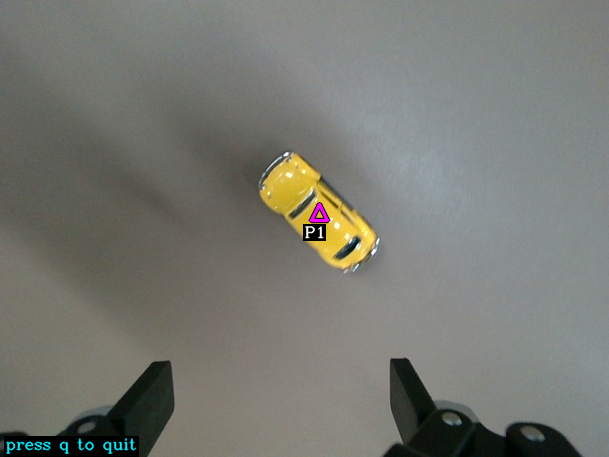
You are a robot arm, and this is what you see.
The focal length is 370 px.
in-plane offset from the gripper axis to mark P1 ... Right: 2 cm and up: 6 cm
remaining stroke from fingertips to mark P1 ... 12 cm
